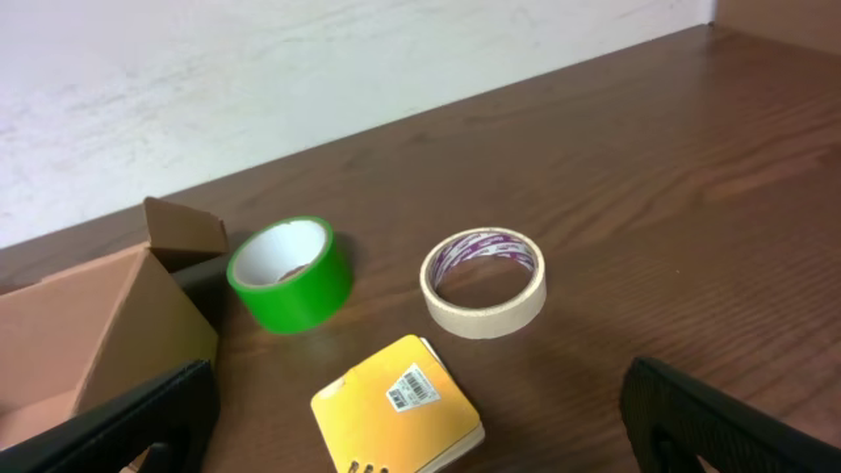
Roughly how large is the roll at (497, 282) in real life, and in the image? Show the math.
True size ≈ 8.4 cm
Endpoints: (421, 286), (544, 280)
Size in the image = √((544 - 421)² + (286 - 280)²) = 123 px
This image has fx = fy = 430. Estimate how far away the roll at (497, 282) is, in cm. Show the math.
Distance = focal length · true size / size in the image = 430 · 8.4 / 123 = 29.4 cm
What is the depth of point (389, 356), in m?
0.276
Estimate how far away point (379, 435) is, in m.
0.235
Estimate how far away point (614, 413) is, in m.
0.230
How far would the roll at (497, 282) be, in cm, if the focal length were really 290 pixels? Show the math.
Distance = focal length · true size / size in the image = 290 · 8.4 / 123 = 19.8 cm
